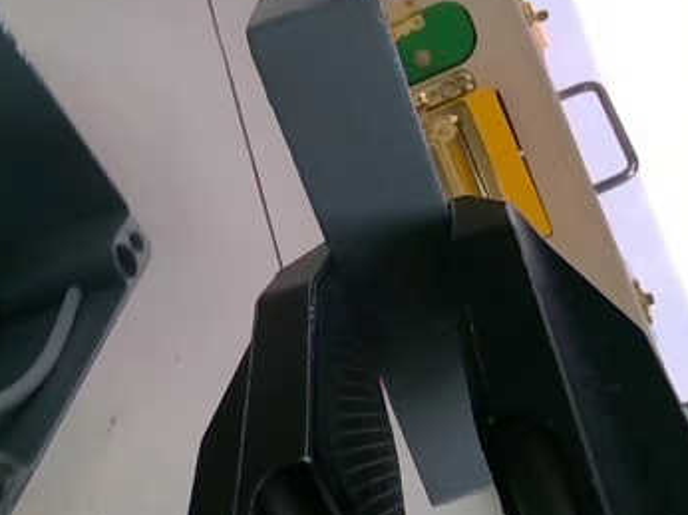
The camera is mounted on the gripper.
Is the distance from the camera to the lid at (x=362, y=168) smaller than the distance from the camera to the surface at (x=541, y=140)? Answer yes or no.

Yes.

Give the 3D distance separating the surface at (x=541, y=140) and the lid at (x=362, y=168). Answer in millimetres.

430 mm.

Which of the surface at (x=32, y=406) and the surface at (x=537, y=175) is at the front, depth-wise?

The surface at (x=32, y=406).

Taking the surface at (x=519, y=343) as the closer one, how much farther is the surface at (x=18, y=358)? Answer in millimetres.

67 mm.

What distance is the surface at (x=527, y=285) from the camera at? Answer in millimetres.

72 mm.

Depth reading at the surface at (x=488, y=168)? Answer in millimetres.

499 mm.

